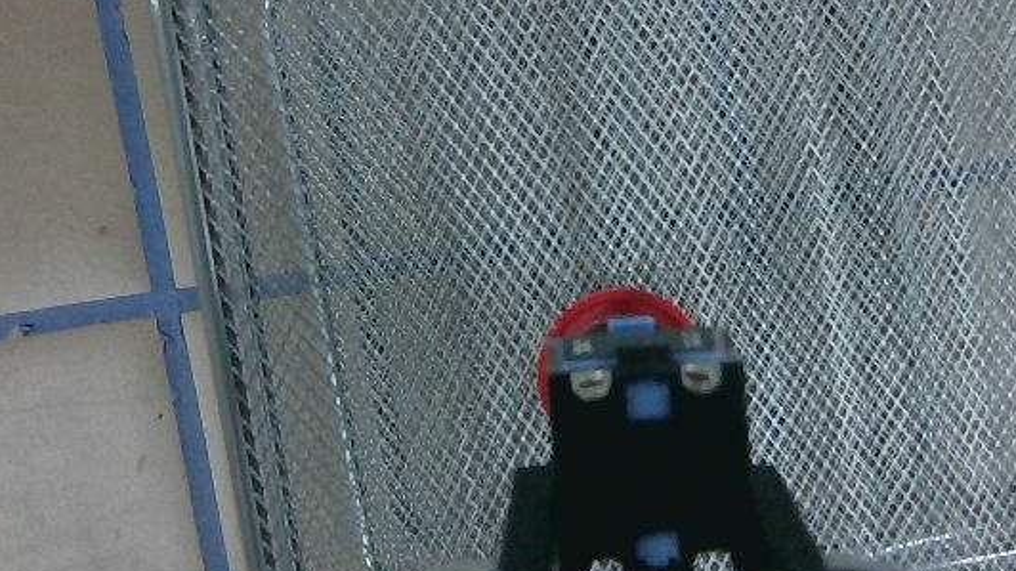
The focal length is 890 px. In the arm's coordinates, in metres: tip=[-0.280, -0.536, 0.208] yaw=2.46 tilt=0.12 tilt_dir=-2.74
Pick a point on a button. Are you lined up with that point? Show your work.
Button: pixel (636, 411)
Going straight down, the gripper lands at: (645, 520)
Gap right in the image ≈ -0.004 m
Gap up in the image ≈ 0.026 m
Image right, in the arm's axes = (cos(yaw), sin(yaw)) = (cos(2.46), sin(2.46)) = (-0.777, 0.630)
Image up, in the arm's axes = (-sin(yaw), cos(yaw)) = (-0.630, -0.777)
Move = gap right × image right + gap up × image up = -0.004 × (-0.777, 0.630) + 0.026 × (-0.630, -0.777) = (-0.013, -0.023) m
Goal = tip + move = (-0.280, -0.536) + (-0.013, -0.023) = (-0.293, -0.559) m
Length of the move = √((-0.013)² + (-0.023)²) = 0.026 m
Lined up (within 0.02 m)? 0.026 ≥ 0.02, so no
